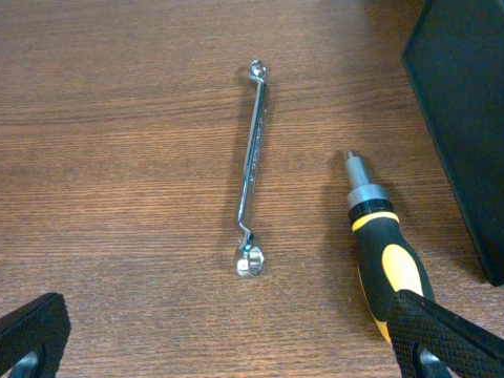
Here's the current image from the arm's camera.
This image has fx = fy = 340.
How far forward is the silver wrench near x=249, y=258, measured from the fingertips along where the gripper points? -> The silver wrench near x=249, y=258: 0.086 meters.
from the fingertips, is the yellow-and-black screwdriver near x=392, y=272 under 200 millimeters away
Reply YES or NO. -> YES.
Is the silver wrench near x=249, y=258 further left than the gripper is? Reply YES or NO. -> NO.
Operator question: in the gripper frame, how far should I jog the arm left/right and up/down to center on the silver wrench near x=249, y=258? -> Aligning the claw with the silver wrench near x=249, y=258 in the gripper frame takes 0.011 meters to the right and 0.048 meters down.
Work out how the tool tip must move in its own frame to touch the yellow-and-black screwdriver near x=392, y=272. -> Move the gripper 0.076 meters to the right, 0.032 meters down and 0.054 meters forward.
